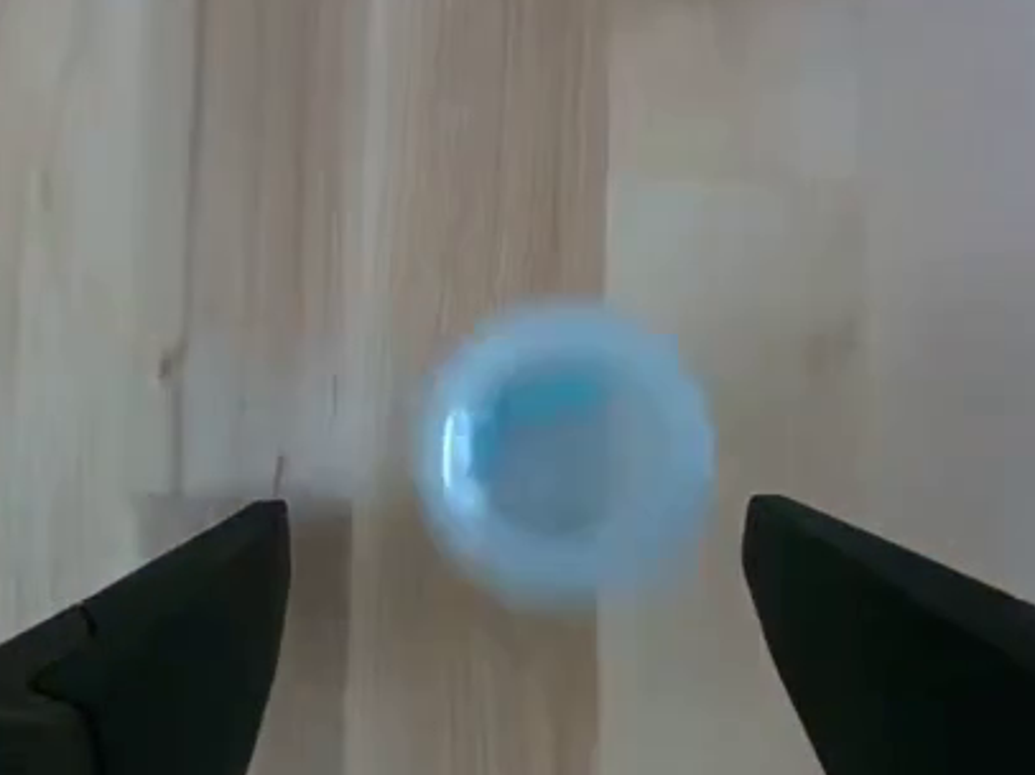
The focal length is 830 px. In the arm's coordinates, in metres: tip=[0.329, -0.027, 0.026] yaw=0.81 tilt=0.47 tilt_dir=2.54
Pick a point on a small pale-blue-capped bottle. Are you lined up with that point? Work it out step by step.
Small pale-blue-capped bottle: at (567, 447)
Going straight down, the gripper lands at: (516, 526)
Error right in the picture ≈ 0.008 m
Error up in the picture ≈ 0.013 m
Picture right, in the arm's axes = (cos(yaw), sin(yaw)) = (cos(0.81), sin(0.81)) = (0.689, 0.724)
Picture up, in the arm's axes = (-sin(yaw), cos(yaw)) = (-0.724, 0.689)
Move = error right · picture right + error up · picture up = 0.008 · (0.689, 0.724) + 0.013 · (-0.724, 0.689) = (-0.004, 0.015) m
Target = tip + move = (0.329, -0.027) + (-0.004, 0.015) = (0.325, -0.012) m
Distance to move = √((-0.004)² + 0.015²) = 0.016 m
Lined up (within 0.02 m)? 0.016 < 0.02, so yes
